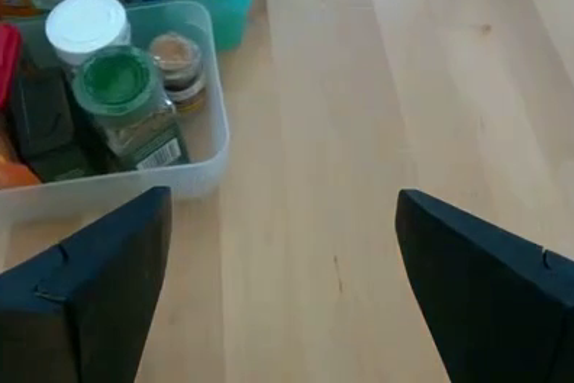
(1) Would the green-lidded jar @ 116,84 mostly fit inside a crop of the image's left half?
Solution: yes
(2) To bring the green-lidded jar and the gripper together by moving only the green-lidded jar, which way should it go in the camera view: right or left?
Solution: right
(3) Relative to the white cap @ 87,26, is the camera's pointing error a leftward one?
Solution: no
